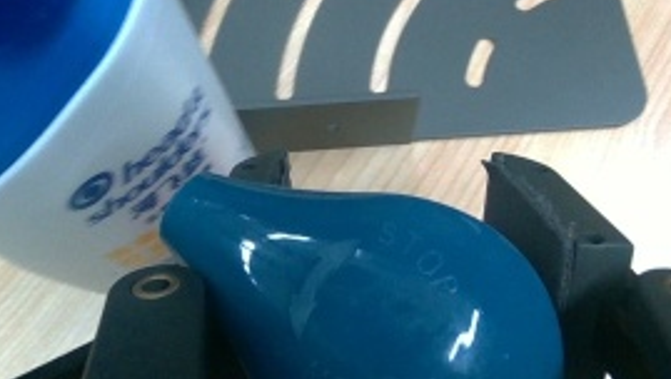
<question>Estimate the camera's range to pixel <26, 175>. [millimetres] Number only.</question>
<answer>83</answer>
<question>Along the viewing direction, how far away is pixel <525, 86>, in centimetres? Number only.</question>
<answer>22.8</answer>
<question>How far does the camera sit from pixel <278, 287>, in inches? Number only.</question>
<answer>3.0</answer>
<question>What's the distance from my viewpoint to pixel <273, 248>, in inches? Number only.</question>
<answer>3.1</answer>
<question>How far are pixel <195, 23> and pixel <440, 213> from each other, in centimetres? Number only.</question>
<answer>20.2</answer>
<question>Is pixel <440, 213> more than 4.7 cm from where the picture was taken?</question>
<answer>Yes</answer>
